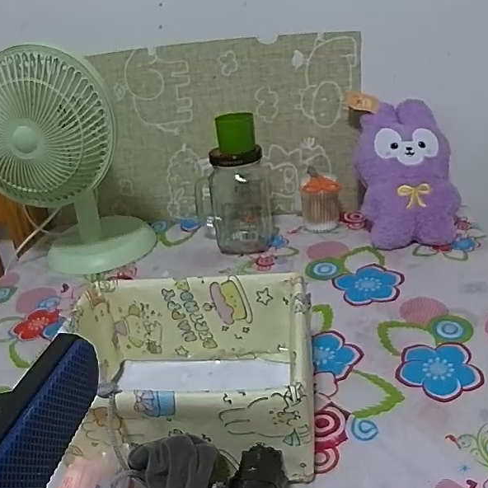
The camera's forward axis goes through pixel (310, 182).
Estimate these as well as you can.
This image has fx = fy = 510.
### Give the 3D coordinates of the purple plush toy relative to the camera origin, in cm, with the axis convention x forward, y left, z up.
(69.0, -12.7, 4.7)

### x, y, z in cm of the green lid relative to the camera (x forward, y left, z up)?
(65.8, 9.4, 7.4)

